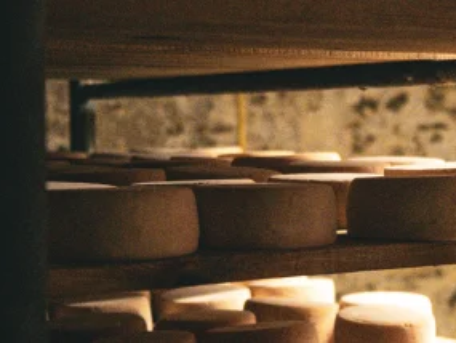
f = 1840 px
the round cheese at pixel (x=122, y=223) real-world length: 0.7 feet
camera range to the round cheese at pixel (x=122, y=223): 8.6 feet
